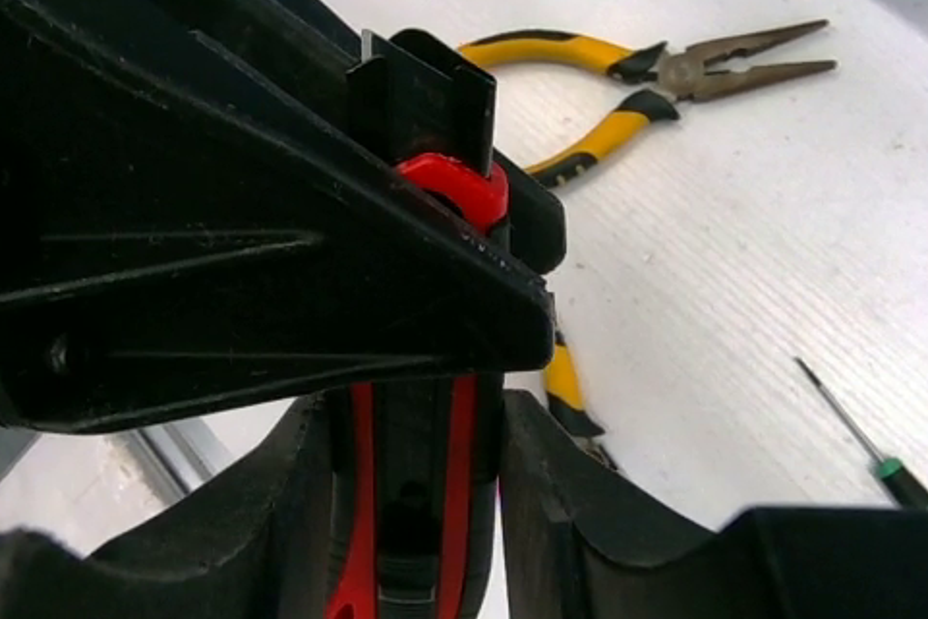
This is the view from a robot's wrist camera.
distance from fingertips to the red-and-black utility knife at column 418, row 443 - 25 millimetres
